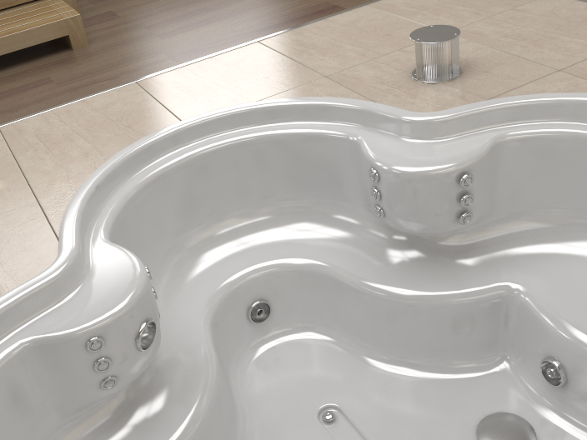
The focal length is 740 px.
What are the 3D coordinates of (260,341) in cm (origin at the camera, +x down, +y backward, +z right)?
(38, -232, -10)

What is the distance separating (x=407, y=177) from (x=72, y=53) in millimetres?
1682

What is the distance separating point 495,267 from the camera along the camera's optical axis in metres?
2.12

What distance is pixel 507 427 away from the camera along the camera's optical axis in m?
1.96

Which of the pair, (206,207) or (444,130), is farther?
(206,207)

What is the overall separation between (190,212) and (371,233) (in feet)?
1.83

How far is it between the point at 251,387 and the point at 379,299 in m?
0.46

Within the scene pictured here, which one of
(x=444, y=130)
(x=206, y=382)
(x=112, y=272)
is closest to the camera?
(x=112, y=272)

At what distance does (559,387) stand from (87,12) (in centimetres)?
266

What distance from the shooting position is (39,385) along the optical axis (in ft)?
5.34

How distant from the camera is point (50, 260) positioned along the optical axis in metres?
1.73

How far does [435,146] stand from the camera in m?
2.03

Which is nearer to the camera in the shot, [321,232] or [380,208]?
[380,208]

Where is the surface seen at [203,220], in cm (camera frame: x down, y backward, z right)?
(0, -232, -28)

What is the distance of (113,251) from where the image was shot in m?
1.81

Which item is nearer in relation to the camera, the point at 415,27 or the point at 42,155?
the point at 42,155

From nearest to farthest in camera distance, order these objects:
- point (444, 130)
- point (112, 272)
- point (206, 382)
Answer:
1. point (112, 272)
2. point (206, 382)
3. point (444, 130)

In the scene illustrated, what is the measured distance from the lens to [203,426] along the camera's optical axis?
182cm

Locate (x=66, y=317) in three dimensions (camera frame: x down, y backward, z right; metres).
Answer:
(0.21, -1.62, -0.50)

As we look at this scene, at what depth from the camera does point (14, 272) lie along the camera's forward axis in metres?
1.70

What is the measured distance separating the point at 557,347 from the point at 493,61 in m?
0.92

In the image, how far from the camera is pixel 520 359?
2.10m

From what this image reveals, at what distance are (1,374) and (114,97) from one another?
4.06 ft
